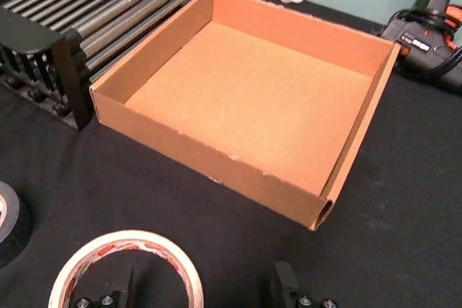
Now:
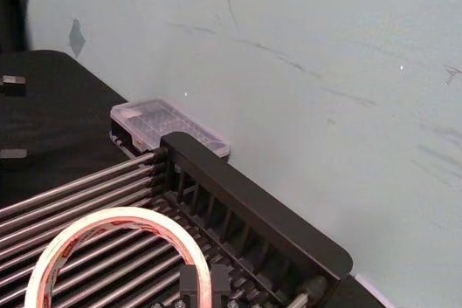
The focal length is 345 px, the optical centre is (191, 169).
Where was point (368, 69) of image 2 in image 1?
out of view
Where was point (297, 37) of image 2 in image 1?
out of view
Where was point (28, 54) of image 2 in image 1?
out of view
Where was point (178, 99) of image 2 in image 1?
out of view
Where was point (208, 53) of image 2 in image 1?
out of view
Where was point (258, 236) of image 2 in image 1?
out of view
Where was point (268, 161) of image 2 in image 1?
out of view
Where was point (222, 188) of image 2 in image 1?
out of view
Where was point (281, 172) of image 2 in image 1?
out of view
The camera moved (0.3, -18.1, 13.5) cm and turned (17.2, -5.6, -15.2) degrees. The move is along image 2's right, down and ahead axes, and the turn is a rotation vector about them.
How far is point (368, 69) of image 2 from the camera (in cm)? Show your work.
In image 1: out of view, so can't triangulate
Depth ≈ 27.9 cm
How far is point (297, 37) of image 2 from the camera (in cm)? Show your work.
In image 1: out of view, so can't triangulate
Depth ≈ 31.9 cm
